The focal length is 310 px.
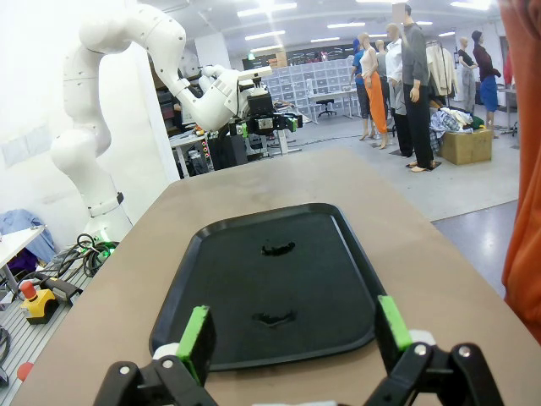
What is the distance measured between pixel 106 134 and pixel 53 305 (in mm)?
524

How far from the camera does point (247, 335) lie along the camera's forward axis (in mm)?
298

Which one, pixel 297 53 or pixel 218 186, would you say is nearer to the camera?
pixel 218 186

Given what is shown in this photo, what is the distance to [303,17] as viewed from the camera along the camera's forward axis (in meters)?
4.860

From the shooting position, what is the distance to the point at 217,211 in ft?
2.148

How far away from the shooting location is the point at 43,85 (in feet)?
5.364

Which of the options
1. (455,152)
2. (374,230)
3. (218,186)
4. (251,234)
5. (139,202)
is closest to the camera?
(374,230)

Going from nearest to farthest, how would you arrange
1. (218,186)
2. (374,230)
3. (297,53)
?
(374,230)
(218,186)
(297,53)

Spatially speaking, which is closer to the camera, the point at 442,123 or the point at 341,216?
the point at 341,216

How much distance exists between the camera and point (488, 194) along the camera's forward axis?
2149mm

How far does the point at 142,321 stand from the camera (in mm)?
353

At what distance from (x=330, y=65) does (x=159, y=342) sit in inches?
233.11

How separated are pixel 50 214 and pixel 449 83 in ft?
16.267

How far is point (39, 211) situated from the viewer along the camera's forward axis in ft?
6.661

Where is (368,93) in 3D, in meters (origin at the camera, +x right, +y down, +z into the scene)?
(1.466, -1.691, 3.981)

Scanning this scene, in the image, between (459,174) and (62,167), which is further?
(459,174)

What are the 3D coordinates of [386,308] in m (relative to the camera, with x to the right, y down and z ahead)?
(0.050, 0.039, 0.116)

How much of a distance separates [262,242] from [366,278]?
0.187 m

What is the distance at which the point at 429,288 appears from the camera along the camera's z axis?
0.288 metres

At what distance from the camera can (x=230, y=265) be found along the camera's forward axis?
0.435 metres

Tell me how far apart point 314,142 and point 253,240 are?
456.0 cm

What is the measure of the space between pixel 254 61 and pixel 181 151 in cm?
310.7

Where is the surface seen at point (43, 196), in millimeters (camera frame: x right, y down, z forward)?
(-1737, -128, 1988)
